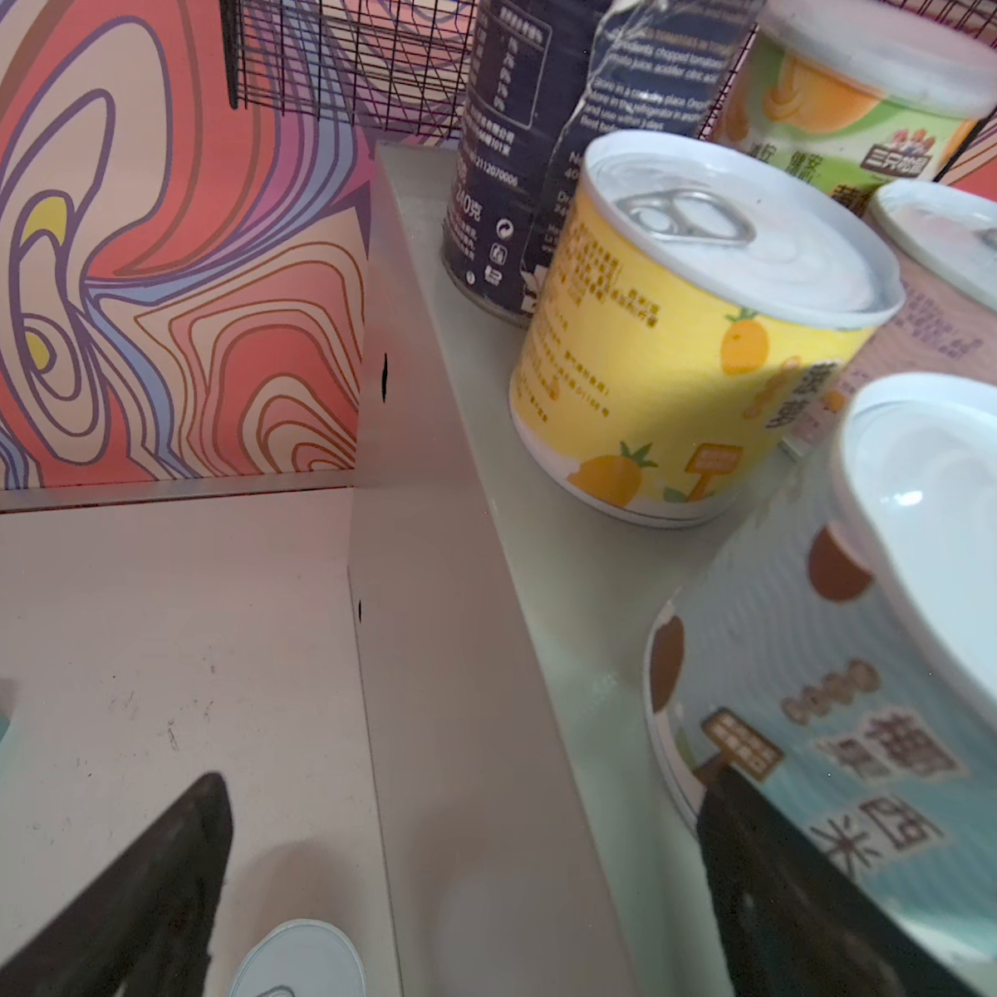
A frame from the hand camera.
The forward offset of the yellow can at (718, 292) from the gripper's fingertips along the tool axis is 47 millimetres.
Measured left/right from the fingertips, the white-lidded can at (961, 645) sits 57 millimetres to the right.
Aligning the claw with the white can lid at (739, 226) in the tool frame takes 63 millimetres to the right and 81 millimetres up.
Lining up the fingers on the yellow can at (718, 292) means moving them 49 millimetres to the right and 72 millimetres up.
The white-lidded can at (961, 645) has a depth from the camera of 63 millimetres.
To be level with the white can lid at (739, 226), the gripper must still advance 74 millimetres.
